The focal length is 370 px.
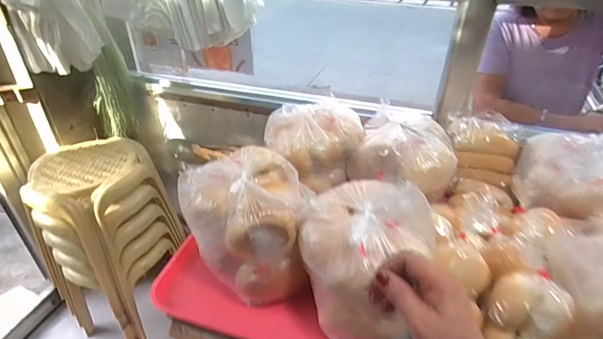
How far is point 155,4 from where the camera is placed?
89.4 centimetres

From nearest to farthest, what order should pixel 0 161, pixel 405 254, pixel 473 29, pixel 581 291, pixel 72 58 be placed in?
1. pixel 405 254
2. pixel 581 291
3. pixel 473 29
4. pixel 72 58
5. pixel 0 161

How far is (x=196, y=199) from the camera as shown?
60.6cm

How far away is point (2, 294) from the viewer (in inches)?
62.53

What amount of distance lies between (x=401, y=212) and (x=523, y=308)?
0.655 feet

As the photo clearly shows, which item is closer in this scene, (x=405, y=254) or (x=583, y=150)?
(x=405, y=254)

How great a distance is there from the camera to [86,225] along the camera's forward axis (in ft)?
3.186

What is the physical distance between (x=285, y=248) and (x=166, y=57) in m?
0.810

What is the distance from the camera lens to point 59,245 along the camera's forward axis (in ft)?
3.368

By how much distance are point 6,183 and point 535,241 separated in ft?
4.898

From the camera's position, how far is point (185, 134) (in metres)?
1.237

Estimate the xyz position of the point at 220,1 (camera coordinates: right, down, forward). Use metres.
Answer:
(-0.177, -0.366, 0.798)

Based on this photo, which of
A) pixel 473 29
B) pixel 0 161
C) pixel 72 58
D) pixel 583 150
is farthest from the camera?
pixel 0 161

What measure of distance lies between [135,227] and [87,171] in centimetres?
21.0

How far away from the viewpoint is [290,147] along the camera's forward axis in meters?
0.758

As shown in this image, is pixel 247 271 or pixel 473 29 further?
pixel 473 29

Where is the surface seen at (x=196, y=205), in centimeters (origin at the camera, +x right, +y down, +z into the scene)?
(-17.3, 6.0, 60.3)

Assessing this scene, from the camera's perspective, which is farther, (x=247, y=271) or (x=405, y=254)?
(x=247, y=271)

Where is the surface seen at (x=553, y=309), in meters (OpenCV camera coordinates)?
(0.337, 0.188, 0.490)

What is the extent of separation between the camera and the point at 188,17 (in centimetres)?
82.6

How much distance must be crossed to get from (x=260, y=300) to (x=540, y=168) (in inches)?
23.70

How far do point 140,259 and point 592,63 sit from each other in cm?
147.7

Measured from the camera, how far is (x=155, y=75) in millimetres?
1171
